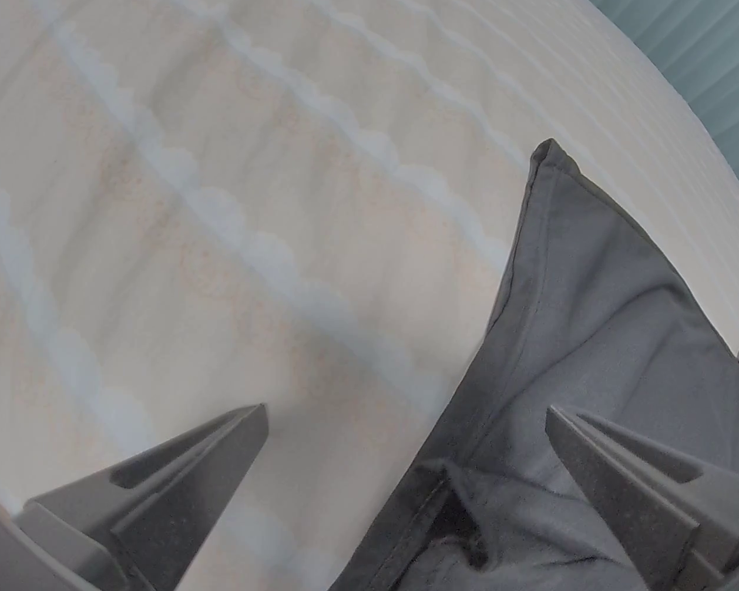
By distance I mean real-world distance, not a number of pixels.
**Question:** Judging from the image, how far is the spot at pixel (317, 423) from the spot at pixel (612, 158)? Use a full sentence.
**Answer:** The actual distance between the spot at pixel (317, 423) and the spot at pixel (612, 158) is close to 323 millimetres.

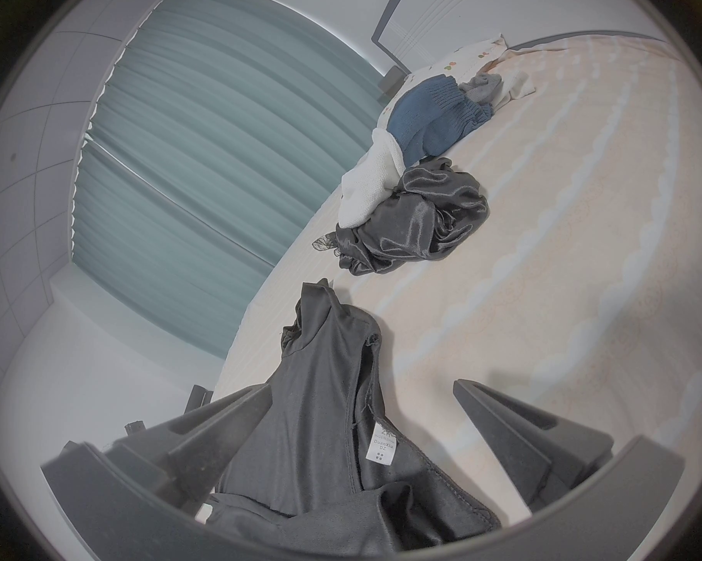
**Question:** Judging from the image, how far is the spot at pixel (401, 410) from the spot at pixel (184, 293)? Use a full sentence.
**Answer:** The actual distance between the spot at pixel (401, 410) and the spot at pixel (184, 293) is close to 2329 millimetres.

